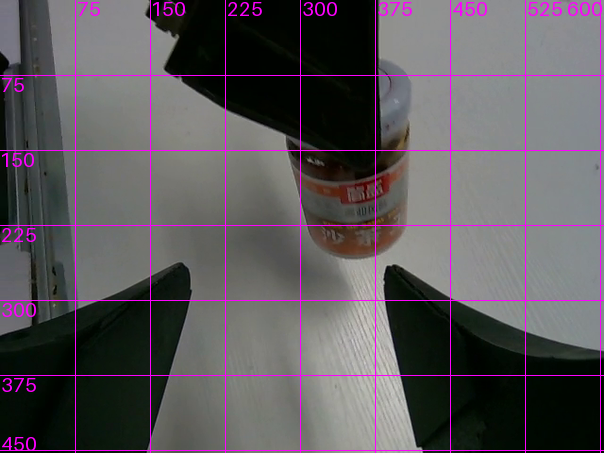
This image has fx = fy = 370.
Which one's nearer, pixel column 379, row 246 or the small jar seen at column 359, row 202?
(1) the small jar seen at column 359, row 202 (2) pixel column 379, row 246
(1) the small jar seen at column 359, row 202
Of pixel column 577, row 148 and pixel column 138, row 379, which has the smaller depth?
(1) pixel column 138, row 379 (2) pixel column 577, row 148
(1) pixel column 138, row 379
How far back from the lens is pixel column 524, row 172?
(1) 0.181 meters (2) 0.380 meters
(2) 0.380 meters
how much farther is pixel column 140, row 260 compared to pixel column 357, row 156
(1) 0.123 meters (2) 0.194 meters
(2) 0.194 meters
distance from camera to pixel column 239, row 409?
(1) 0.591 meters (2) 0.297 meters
(2) 0.297 meters
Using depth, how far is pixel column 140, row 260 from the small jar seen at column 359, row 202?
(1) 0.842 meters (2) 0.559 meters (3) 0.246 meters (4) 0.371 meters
(3) 0.246 meters
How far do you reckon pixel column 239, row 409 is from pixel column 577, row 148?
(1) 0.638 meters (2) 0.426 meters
(2) 0.426 meters
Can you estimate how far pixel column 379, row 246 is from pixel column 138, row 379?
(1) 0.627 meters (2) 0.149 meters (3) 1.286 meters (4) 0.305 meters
(2) 0.149 meters
